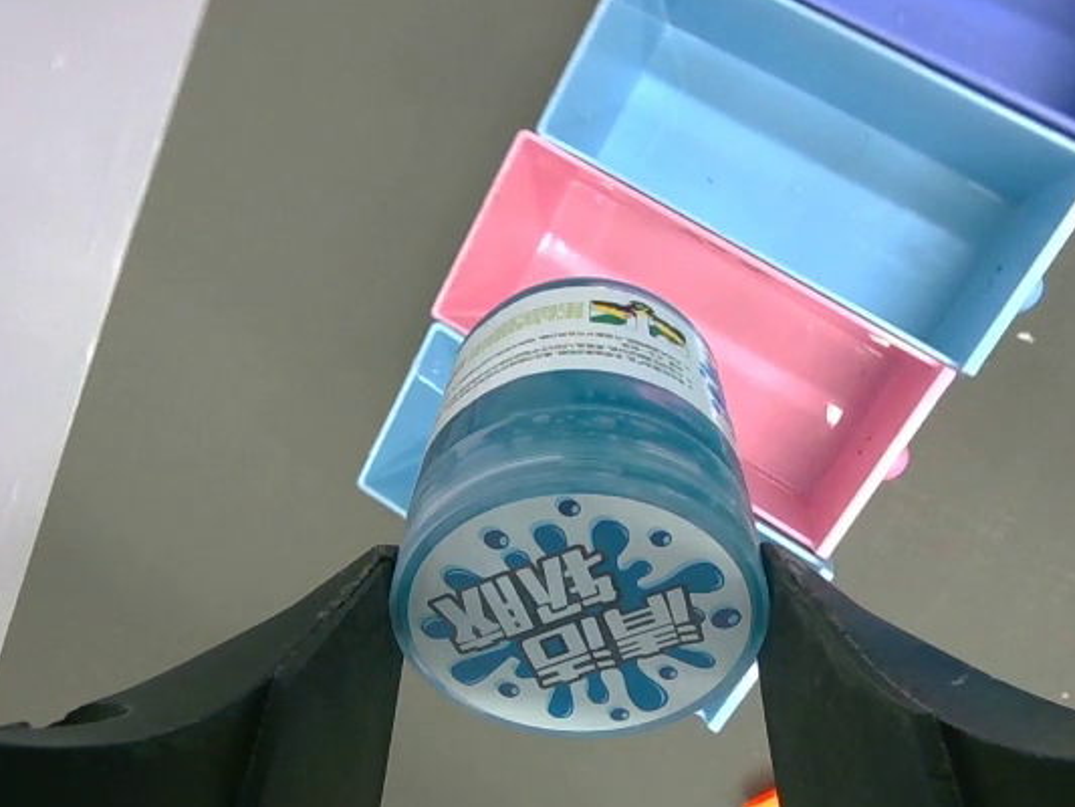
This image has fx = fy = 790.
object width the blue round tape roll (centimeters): 5.6
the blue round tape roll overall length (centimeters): 8.8
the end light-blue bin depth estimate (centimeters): 31.1
